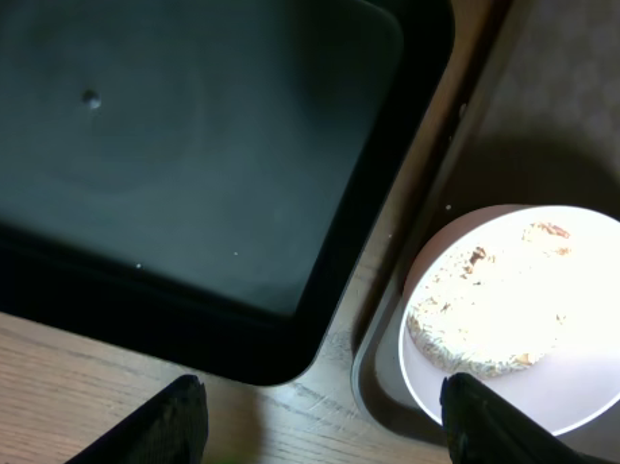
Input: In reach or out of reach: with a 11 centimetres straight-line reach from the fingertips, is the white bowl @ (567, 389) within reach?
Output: No
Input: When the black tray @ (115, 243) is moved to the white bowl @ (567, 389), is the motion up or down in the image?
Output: Down
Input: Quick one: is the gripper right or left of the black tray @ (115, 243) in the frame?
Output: Right
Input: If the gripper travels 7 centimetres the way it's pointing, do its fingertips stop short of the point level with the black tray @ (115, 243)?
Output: Yes
